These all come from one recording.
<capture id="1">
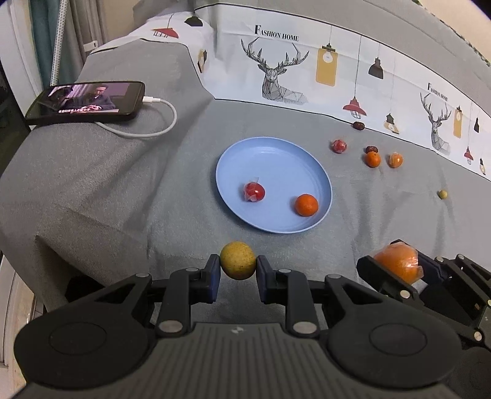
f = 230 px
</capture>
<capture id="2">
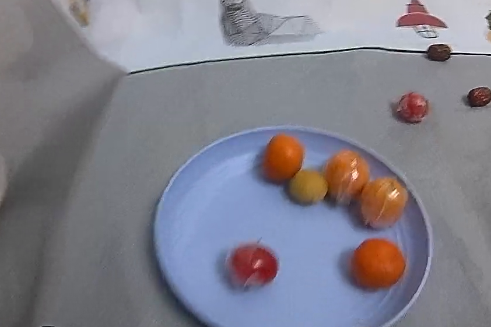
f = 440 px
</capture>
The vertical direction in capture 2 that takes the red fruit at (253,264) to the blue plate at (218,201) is up.
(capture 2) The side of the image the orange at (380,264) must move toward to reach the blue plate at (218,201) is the left.
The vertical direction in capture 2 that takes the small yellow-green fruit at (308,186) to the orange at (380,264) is down.
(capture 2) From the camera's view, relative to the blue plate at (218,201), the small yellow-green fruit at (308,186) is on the right.
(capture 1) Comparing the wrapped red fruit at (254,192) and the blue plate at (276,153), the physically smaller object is the wrapped red fruit.
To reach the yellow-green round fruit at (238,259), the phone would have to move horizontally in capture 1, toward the right.
